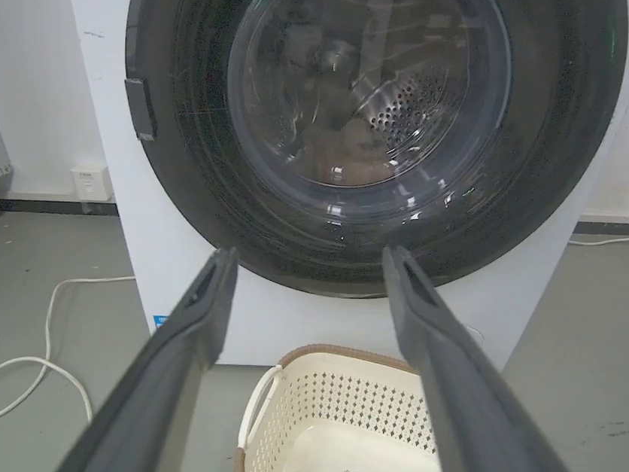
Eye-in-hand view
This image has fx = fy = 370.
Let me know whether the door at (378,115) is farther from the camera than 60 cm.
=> No
